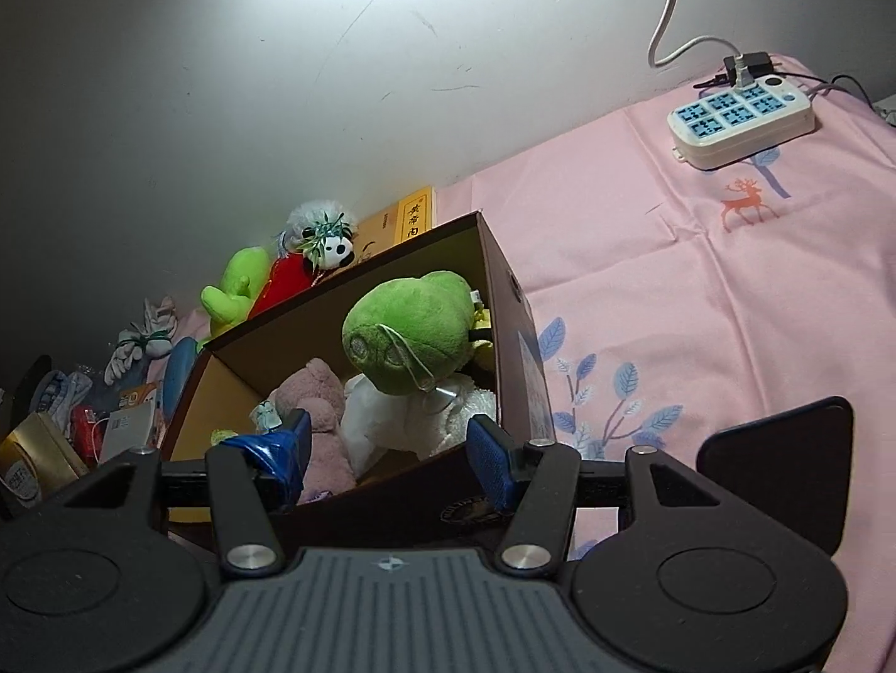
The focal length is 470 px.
Question: Sweeping your eyes right to left across the picture, which one do you see second, the green plush at <405, 335> or the white power strip at <730, 125>?
Answer: the green plush

Question: If you guide a person facing the camera toward the white power strip at <730, 125> by clock directions, with 12 straight ahead, is it closer to 3 o'clock or 9 o'clock?
Answer: 9 o'clock

